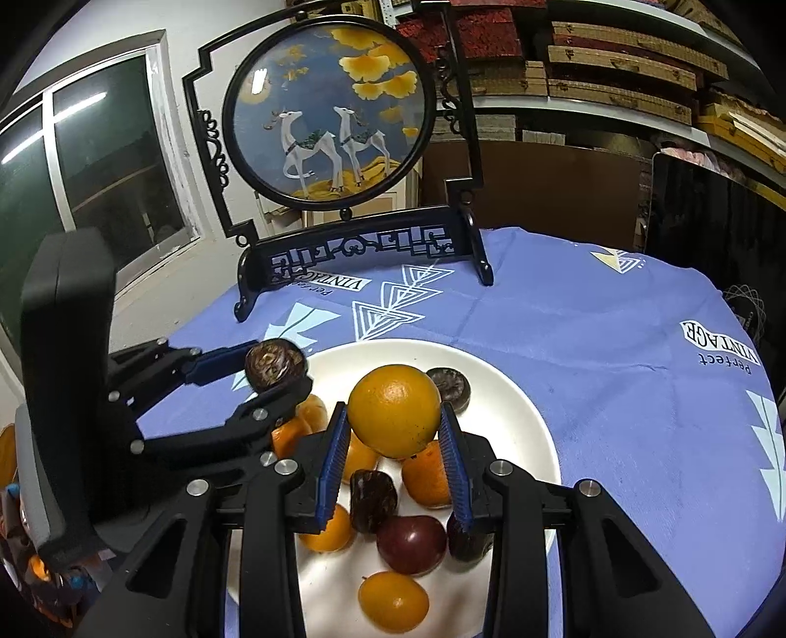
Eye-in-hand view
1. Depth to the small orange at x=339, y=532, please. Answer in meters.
It's roughly 0.152 meters from the lens.
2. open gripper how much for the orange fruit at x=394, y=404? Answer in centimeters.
I'd estimate 3.5 centimeters.
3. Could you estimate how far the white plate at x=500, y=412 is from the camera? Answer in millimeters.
About 215 millimeters.
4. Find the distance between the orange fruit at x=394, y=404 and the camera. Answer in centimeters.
The depth is 10.3 centimeters.
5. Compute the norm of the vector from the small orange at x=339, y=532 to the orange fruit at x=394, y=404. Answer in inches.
Just about 4.4 inches.
